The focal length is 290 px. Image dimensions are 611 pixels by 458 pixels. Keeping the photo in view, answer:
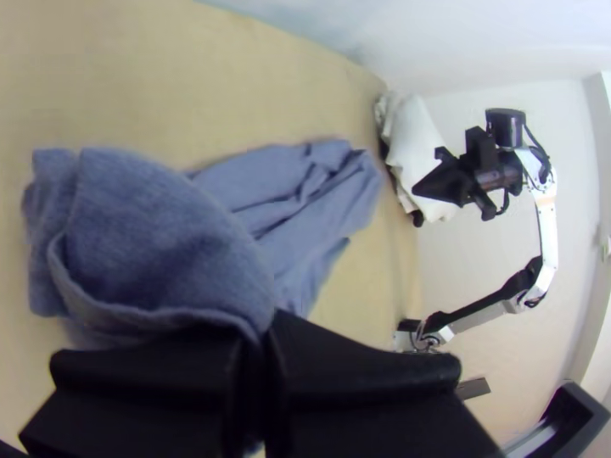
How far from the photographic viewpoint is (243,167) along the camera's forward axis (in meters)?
0.289

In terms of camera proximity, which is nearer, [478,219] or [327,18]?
[327,18]

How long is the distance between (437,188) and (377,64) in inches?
25.12

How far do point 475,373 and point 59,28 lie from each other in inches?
72.37

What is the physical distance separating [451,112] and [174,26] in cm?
155.5

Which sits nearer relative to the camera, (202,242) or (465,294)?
(202,242)

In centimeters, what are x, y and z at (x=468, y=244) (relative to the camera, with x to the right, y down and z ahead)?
(79.1, 7.0, 125.8)

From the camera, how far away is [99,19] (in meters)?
0.162

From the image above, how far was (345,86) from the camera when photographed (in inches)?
21.34

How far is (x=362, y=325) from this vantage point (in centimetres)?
52.9

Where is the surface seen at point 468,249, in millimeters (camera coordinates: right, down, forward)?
(796, 94, 1264)

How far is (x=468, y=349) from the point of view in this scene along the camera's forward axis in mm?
1270

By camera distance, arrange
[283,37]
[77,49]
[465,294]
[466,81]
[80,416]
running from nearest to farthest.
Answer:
[80,416] → [77,49] → [283,37] → [466,81] → [465,294]

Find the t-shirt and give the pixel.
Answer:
[163, 230]

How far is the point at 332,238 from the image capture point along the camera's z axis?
38.9 cm

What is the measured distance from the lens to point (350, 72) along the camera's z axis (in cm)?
57.3

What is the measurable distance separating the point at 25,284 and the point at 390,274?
661mm

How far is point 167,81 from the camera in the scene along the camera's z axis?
0.743 ft
